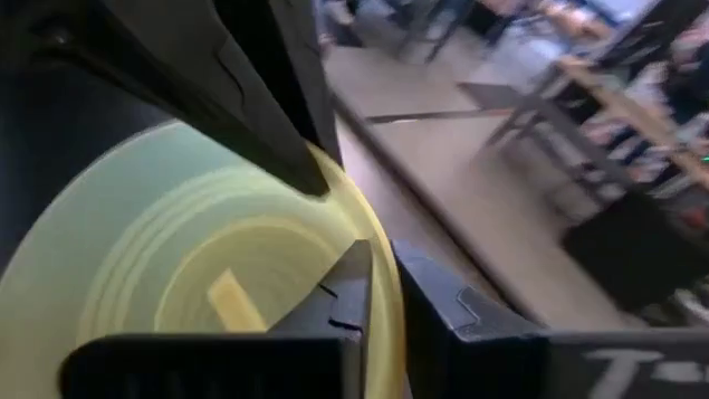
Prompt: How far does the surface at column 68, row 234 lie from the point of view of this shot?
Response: Looking through the camera, the surface at column 68, row 234 is about 0.12 meters away.

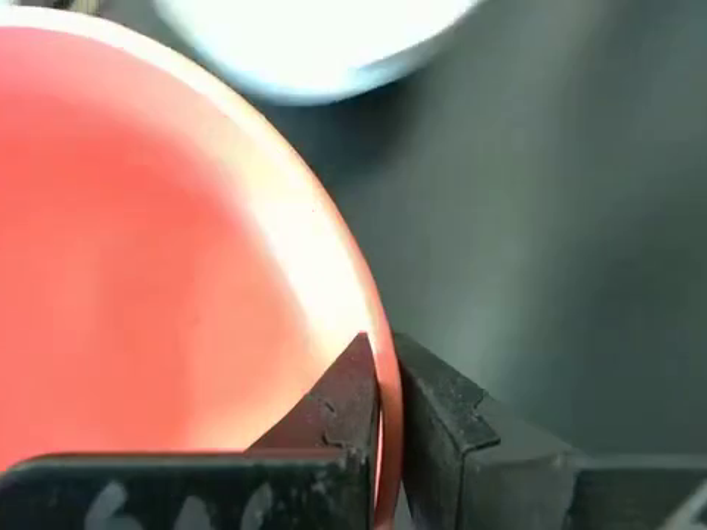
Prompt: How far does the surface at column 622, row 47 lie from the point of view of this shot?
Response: Looking through the camera, the surface at column 622, row 47 is about 0.30 meters away.

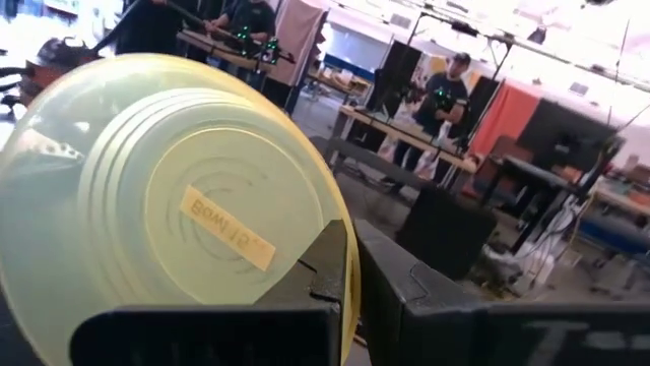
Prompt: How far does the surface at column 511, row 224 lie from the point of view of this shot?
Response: Looking through the camera, the surface at column 511, row 224 is about 3.77 meters away.

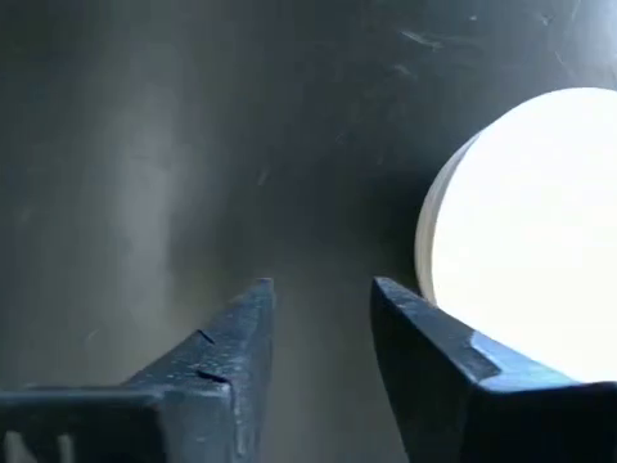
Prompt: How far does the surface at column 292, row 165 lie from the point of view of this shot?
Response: Looking through the camera, the surface at column 292, row 165 is about 0.25 meters away.

